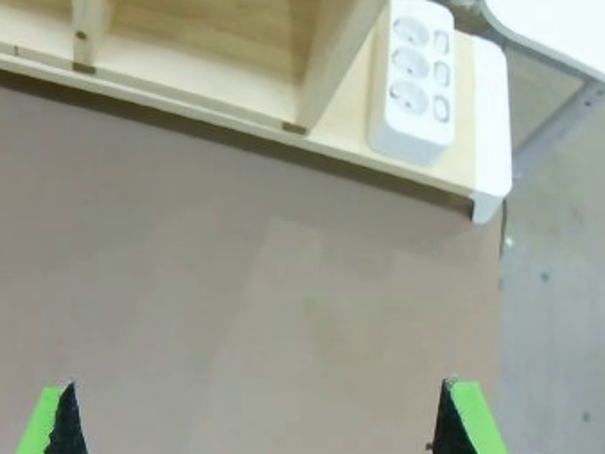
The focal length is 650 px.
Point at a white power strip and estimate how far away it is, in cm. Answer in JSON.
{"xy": [412, 90], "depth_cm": 56.5}
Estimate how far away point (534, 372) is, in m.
1.568
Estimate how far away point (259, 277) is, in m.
0.561
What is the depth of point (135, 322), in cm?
52.3
